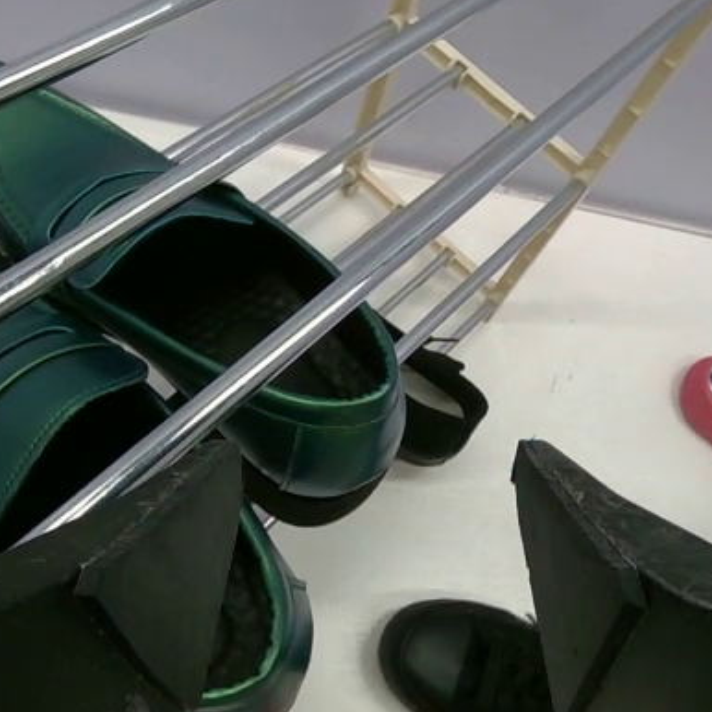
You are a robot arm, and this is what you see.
Forward gap along the gripper's pointing direction between gripper tips and the black shoe? In cm, please. Answer in JSON.
Answer:
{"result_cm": 7.2}
is the black shoe more right than the gripper fingers
Answer in JSON.
Answer:
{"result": true}
